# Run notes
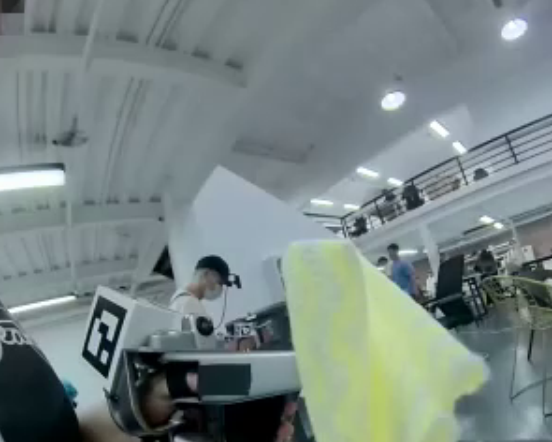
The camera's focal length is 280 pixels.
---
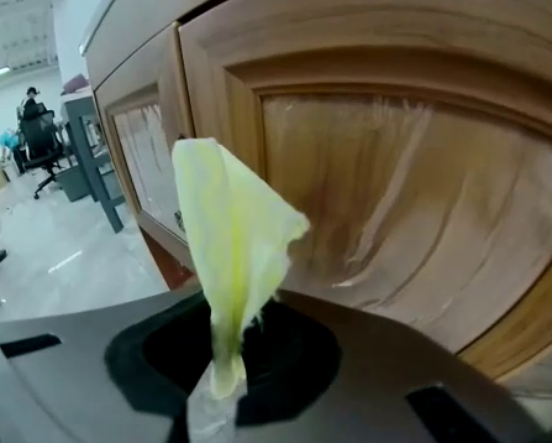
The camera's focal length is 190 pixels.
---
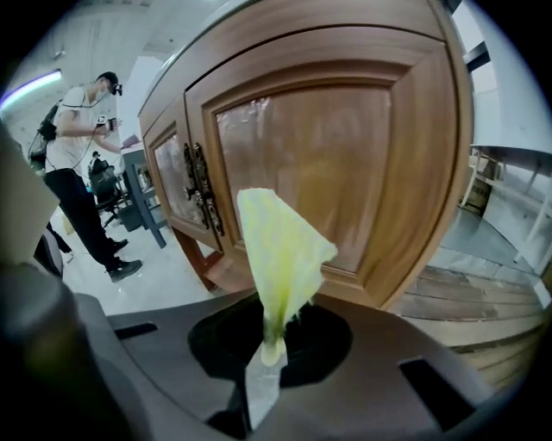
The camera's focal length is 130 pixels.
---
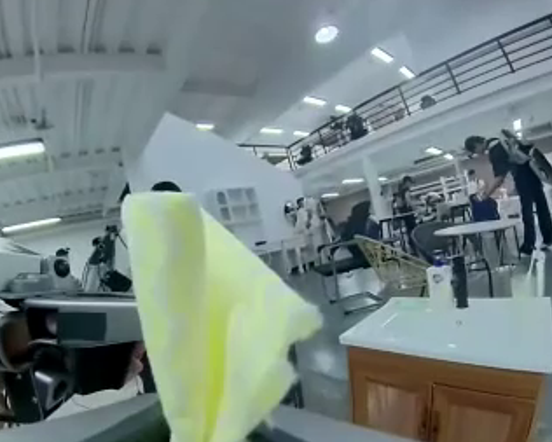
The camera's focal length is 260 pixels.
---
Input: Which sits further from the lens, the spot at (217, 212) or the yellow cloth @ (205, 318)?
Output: spot at (217, 212)
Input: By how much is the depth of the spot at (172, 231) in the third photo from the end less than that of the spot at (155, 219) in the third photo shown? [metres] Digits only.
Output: 0.57
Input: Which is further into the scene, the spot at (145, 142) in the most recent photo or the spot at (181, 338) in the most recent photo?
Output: spot at (145, 142) in the most recent photo
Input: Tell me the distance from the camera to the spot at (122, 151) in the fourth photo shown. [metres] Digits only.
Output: 3.35
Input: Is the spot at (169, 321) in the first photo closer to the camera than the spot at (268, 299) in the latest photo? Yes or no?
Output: No
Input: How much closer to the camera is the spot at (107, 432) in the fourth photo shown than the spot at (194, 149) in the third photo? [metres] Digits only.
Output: 0.10
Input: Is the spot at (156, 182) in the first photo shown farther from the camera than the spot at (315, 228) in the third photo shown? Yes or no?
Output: Yes
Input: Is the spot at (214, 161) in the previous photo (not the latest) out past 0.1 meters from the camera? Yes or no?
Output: Yes
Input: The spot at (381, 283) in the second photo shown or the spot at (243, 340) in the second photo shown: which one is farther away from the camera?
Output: spot at (381, 283) in the second photo shown
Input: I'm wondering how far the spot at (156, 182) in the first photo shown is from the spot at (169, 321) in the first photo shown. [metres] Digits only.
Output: 3.23
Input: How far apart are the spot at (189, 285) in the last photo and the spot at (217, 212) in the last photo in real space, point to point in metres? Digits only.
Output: 4.41
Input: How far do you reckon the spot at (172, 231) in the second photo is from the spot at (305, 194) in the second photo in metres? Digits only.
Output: 0.22
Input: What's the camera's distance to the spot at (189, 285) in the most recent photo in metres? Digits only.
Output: 0.09
